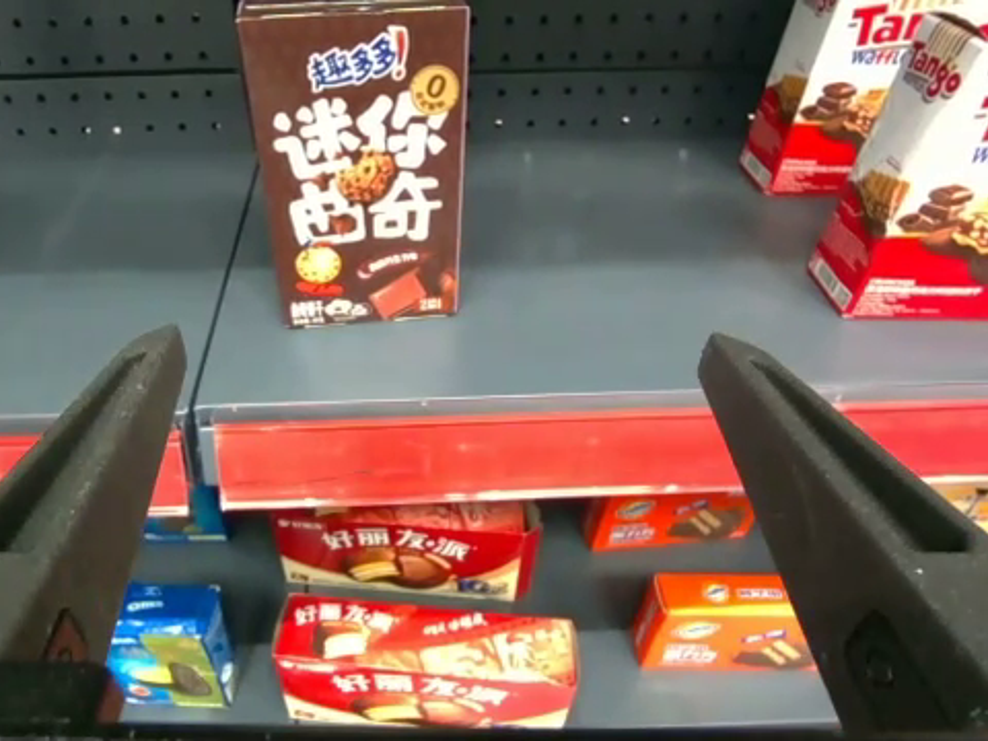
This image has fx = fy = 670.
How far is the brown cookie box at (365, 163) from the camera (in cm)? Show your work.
Physical size ≈ 8.7 cm
Edges: (260, 163), (464, 163)
Size in the image = 464 - 260 = 204 px
Distance from the camera = focal length · physical size / size in the image = 670 · 8.7 / 204 = 28.6 cm
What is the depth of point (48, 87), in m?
0.471
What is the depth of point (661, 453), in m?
0.303
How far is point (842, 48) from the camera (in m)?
0.381
